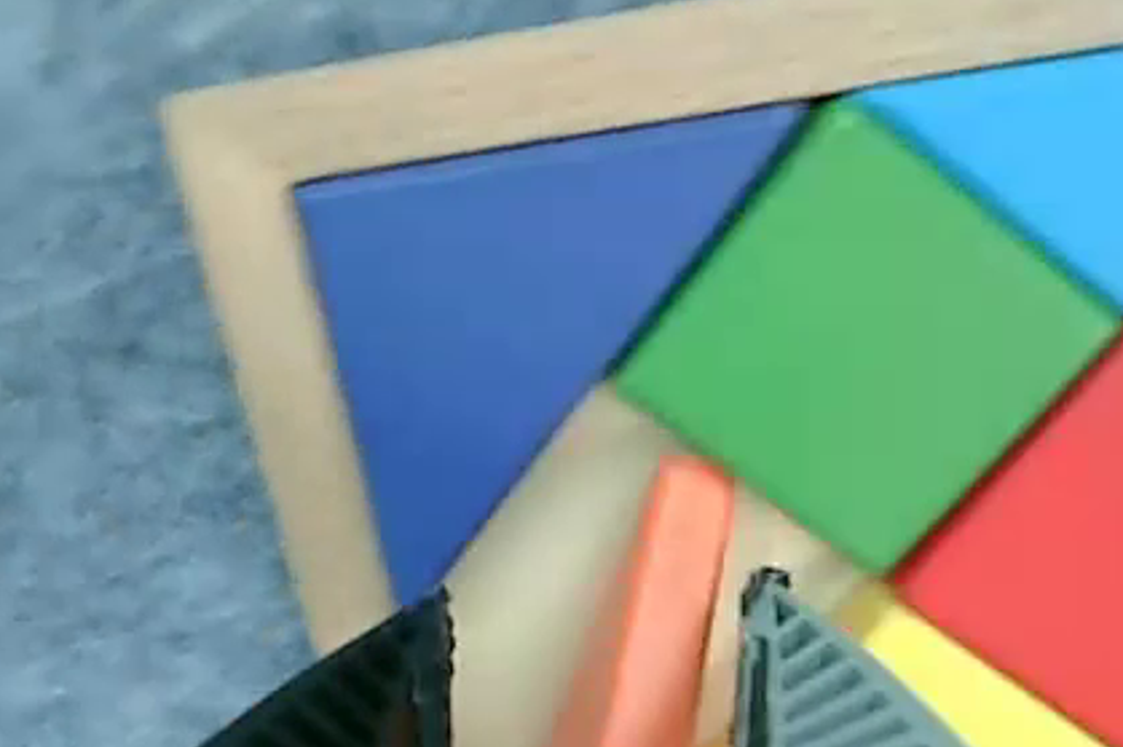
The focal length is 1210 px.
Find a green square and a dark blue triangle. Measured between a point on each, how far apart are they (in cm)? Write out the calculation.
Green square: pixel (869, 336), depth: about 11.7 cm
Dark blue triangle: pixel (489, 279), depth: about 11.7 cm
Difference across the image: about 3.7 cm
Depth difference = 11.7 - 11.7 = 0.0 cm
Total distance = sqrt(difference across the image^2 + depth difference^2) = sqrt(3.7^2 + 0.0^2) = 3.7 cm
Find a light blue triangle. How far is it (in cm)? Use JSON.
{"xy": [1118, 153], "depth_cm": 11.1}
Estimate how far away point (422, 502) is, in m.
0.126
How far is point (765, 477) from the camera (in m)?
0.122
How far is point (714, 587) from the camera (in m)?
0.126
